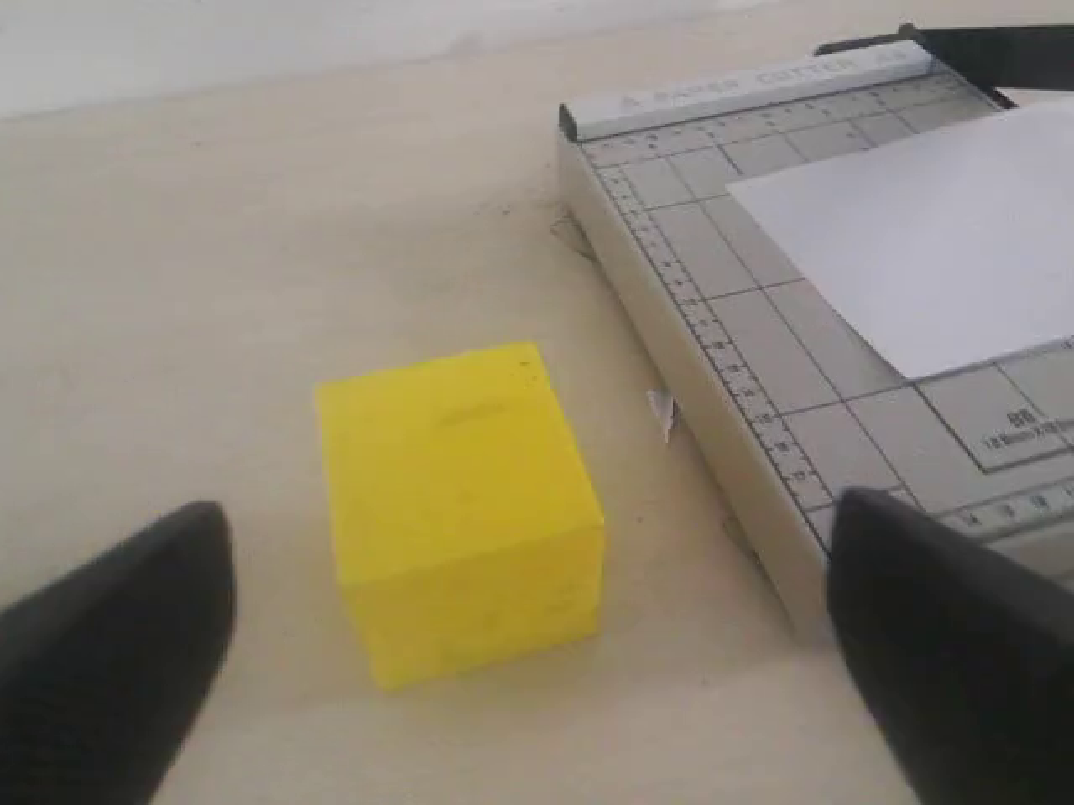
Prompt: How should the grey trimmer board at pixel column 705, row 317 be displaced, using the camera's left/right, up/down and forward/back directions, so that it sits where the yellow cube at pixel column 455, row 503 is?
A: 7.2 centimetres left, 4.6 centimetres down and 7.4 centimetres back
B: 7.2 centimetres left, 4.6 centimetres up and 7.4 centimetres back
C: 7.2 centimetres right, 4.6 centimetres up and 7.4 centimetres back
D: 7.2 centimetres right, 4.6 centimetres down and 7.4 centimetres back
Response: A: 7.2 centimetres left, 4.6 centimetres down and 7.4 centimetres back

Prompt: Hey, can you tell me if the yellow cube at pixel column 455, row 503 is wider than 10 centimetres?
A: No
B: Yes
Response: A: No

